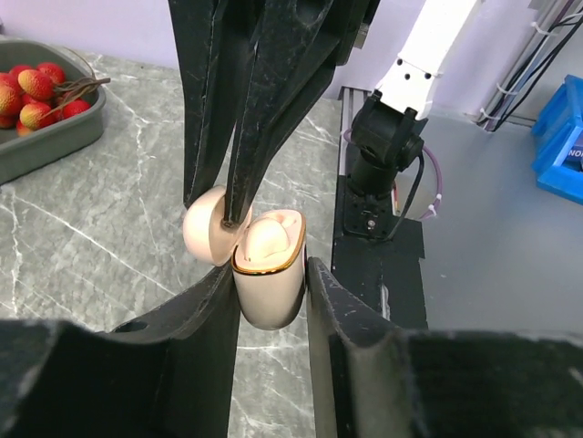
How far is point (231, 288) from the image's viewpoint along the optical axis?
0.118 meters

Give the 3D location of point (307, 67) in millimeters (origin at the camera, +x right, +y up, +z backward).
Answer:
(6, 50, -115)

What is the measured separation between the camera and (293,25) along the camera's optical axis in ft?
0.306

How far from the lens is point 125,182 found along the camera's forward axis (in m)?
0.492

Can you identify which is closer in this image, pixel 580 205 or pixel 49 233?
pixel 49 233

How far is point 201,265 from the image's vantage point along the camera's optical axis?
0.424 metres

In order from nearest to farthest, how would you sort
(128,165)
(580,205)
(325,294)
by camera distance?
(325,294) < (128,165) < (580,205)

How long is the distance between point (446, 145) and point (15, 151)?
66.4cm

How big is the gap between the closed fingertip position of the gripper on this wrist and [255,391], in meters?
0.245

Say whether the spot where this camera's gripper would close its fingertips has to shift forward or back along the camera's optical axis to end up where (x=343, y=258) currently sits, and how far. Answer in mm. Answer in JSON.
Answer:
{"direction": "forward", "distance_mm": 307}

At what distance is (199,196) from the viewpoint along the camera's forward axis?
0.127 meters

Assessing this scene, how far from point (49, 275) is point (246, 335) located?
228 millimetres

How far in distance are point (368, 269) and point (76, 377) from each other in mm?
430

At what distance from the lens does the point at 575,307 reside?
0.456 metres

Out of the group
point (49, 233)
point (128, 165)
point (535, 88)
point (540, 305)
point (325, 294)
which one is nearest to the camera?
point (325, 294)

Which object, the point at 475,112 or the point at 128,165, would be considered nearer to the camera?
the point at 128,165

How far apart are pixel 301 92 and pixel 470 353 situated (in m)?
0.126

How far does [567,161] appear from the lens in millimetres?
611

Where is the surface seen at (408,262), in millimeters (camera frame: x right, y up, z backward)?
(154, -53, -465)

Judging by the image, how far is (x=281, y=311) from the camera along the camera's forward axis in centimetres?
12.1

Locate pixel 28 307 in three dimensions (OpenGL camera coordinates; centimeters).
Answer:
(-27.0, -8.9, -36.4)

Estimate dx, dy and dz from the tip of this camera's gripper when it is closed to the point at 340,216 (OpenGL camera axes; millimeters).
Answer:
(76, 24, -353)

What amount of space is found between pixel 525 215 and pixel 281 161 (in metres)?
0.395

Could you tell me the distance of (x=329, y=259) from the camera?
1.493 feet

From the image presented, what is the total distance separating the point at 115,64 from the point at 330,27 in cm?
70.3

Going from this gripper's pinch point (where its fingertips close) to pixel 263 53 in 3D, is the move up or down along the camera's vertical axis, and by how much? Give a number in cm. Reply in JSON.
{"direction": "up", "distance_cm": 6.4}

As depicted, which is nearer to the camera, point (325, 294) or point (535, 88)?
point (325, 294)
